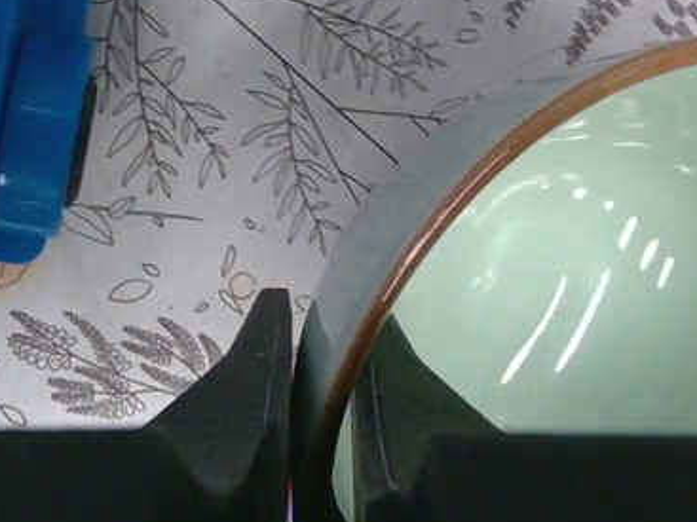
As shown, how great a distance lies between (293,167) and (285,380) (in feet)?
0.261

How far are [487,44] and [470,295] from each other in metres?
0.057

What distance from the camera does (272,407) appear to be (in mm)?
90

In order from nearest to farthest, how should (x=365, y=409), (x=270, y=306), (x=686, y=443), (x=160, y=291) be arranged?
1. (x=686, y=443)
2. (x=365, y=409)
3. (x=270, y=306)
4. (x=160, y=291)

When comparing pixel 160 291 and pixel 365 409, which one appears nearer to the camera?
pixel 365 409

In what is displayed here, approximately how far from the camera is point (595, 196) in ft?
0.504

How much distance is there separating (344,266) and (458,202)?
0.071ft

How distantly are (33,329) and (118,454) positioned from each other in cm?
14.6

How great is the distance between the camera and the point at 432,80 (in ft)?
0.572

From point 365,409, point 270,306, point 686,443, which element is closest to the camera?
point 686,443

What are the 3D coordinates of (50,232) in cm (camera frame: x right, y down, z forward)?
(-5.1, -0.5, 13.9)

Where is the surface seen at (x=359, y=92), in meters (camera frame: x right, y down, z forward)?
(0.002, -0.036, 0.171)

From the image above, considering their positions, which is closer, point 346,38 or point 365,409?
point 365,409

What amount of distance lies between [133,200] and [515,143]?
0.094 m

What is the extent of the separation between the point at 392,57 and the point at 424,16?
11 millimetres

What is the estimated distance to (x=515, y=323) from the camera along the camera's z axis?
163 millimetres

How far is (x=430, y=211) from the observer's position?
3.80 inches

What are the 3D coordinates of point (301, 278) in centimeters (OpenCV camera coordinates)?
(-1.0, 0.3, 18.1)

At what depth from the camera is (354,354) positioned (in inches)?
3.84

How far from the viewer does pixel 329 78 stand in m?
0.168

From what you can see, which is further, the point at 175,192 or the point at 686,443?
the point at 175,192

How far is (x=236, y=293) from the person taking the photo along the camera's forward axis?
0.586 ft

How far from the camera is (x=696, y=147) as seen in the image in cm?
14.4
